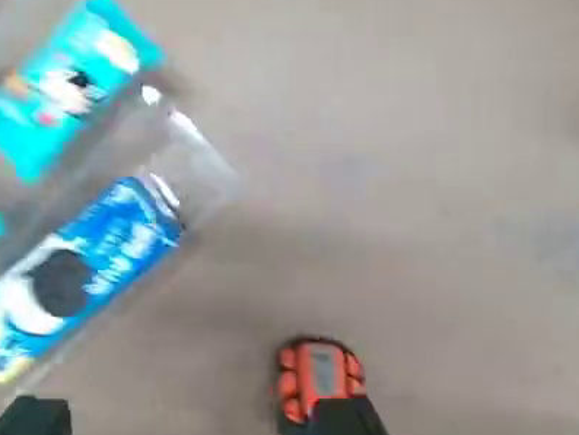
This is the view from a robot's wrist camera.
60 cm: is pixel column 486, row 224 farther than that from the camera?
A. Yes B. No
B

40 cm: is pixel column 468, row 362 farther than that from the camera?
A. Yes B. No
A

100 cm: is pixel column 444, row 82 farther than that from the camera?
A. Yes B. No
B

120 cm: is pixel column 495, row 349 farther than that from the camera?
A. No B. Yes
A

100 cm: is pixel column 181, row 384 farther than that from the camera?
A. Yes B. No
B

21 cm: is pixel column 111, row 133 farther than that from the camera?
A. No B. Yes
B

